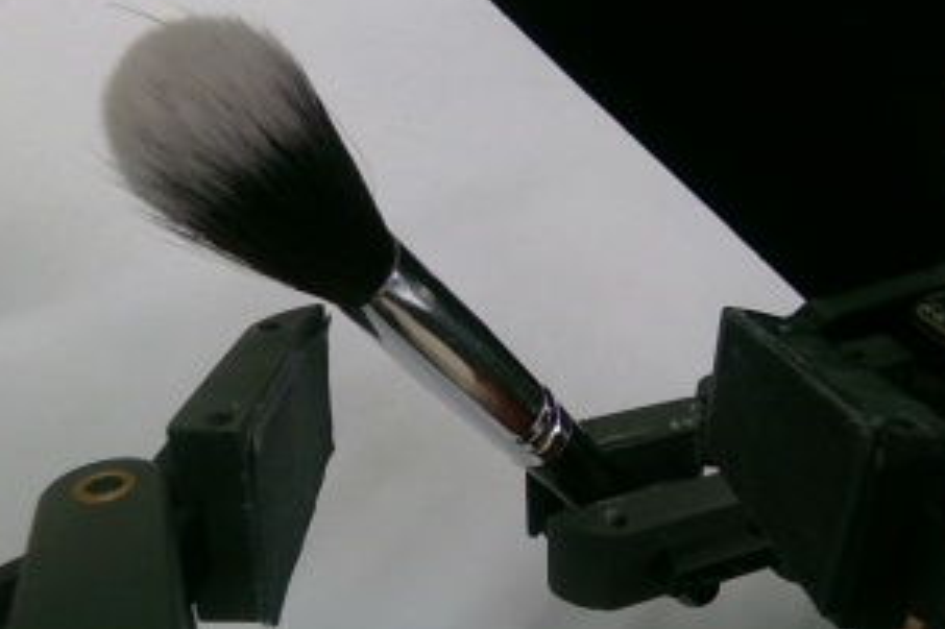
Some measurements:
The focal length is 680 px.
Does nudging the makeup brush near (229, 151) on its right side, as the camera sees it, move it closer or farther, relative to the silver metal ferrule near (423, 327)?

farther

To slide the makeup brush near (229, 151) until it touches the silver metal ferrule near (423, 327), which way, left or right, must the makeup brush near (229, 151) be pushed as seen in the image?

right

